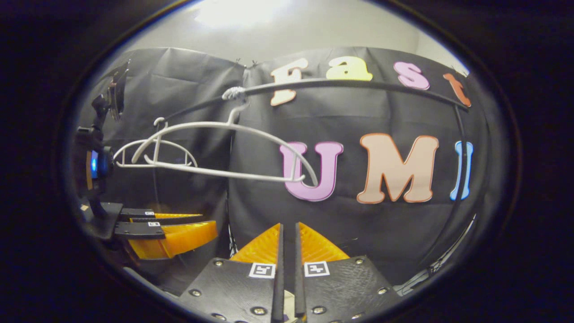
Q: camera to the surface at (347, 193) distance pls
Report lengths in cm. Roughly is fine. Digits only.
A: 55
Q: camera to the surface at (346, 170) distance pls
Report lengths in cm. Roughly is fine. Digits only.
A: 55
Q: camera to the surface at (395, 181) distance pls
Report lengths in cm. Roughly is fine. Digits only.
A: 44
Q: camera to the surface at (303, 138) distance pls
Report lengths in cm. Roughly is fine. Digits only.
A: 66
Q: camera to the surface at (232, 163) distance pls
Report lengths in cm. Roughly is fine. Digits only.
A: 85
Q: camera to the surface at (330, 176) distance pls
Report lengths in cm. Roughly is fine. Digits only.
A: 59
